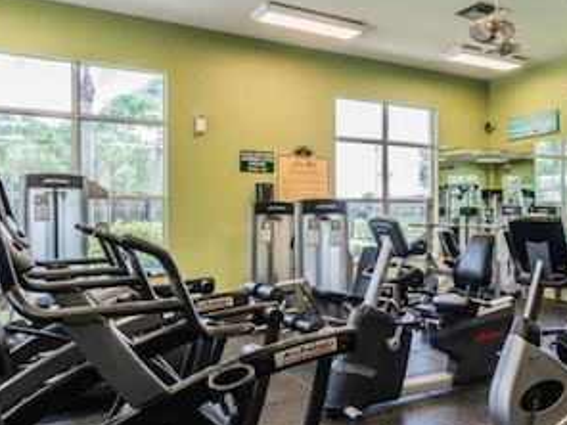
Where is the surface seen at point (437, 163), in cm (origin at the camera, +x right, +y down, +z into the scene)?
(259, -82, 902)

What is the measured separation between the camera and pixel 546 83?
8102 mm

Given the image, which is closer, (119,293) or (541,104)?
(119,293)

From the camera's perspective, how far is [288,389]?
175 inches

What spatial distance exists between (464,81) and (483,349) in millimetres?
6220

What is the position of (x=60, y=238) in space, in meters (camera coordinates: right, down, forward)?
(-2.14, 0.27, 6.27)

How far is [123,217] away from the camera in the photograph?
7.25 m

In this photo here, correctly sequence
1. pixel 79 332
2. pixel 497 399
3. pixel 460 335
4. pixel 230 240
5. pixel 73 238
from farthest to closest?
1. pixel 230 240
2. pixel 73 238
3. pixel 460 335
4. pixel 497 399
5. pixel 79 332

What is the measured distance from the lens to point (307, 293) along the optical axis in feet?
9.34

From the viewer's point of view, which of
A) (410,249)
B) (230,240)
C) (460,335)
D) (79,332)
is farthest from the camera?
(230,240)

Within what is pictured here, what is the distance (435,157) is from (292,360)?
769 centimetres

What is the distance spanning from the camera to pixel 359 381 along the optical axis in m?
3.71

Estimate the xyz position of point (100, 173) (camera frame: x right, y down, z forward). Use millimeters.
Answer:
(-2021, -445, 7195)

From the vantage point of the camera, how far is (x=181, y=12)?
7003 millimetres

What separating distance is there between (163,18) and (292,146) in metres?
2.18

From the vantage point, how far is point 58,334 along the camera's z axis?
10.0ft

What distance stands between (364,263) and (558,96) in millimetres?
4387

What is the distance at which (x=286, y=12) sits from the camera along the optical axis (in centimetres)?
654

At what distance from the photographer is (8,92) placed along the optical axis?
683 cm

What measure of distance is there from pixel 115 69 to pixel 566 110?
20.0 feet

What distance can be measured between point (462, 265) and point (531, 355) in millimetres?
2343

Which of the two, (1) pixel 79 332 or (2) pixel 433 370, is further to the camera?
(2) pixel 433 370

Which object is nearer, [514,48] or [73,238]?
[514,48]
